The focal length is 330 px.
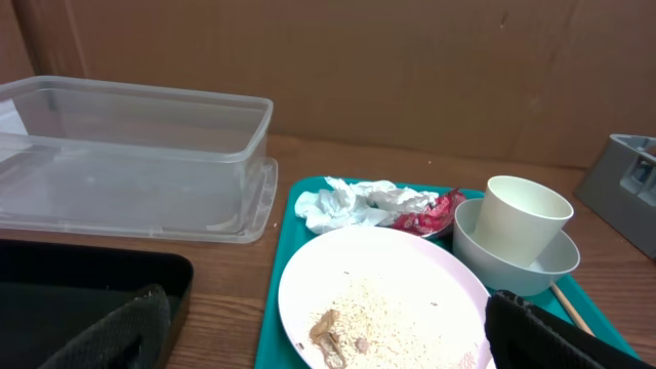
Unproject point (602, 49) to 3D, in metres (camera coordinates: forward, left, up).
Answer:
(0.524, -0.434, 0.216)

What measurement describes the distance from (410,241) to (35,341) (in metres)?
0.322

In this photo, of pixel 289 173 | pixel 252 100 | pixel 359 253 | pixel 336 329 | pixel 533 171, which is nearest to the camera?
pixel 336 329

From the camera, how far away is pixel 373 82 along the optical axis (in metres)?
0.558

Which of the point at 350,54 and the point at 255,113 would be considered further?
the point at 350,54

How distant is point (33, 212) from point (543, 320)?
1.486 feet

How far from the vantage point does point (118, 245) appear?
33.3 cm

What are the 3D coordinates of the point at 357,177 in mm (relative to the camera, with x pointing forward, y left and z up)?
(509, -43, 12)

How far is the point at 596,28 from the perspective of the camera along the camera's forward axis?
0.508m

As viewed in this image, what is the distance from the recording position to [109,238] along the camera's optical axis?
0.340 m

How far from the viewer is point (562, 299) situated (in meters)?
0.322

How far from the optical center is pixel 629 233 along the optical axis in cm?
43.7

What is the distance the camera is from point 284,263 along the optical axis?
1.064 ft

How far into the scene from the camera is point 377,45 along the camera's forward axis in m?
0.526

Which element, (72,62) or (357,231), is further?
(72,62)

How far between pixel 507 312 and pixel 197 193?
0.303 meters

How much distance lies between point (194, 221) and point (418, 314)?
24.3 centimetres
